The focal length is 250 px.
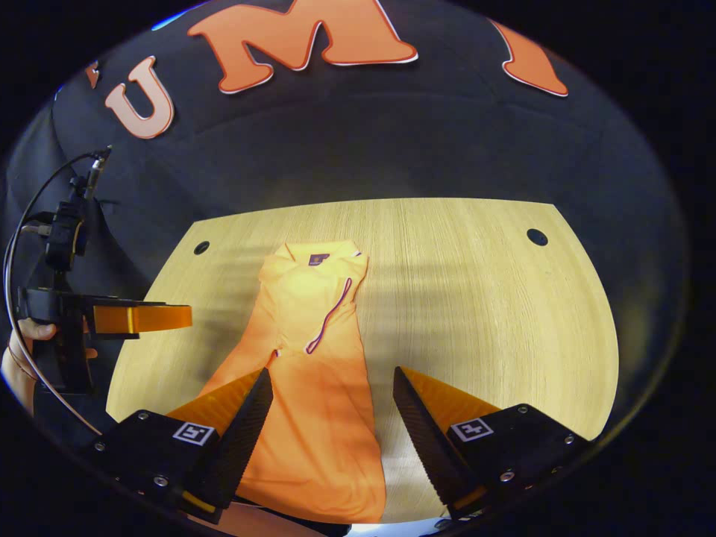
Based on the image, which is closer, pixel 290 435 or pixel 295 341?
pixel 290 435

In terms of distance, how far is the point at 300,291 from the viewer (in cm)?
38.9

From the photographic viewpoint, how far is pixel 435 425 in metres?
0.08

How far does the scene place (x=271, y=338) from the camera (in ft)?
1.08

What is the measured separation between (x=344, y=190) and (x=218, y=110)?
375 mm

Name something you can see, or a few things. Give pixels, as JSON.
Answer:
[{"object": "cable", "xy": [8, 268]}]

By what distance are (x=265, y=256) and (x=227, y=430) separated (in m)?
0.47

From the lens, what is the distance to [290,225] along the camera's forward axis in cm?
56.9

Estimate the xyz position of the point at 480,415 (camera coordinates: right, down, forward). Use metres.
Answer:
(0.059, 0.074, 0.079)

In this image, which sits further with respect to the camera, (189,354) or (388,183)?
(388,183)

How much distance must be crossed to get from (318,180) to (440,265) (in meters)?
0.35

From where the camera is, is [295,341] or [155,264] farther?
[155,264]

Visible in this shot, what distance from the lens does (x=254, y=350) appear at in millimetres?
316

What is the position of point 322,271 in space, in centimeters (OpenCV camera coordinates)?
(-6.1, 0.7, 41.3)

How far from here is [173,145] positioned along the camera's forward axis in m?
0.39

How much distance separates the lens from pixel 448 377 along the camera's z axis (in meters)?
0.28

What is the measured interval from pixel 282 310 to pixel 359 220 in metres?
0.29

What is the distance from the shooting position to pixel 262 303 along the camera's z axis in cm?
38.3
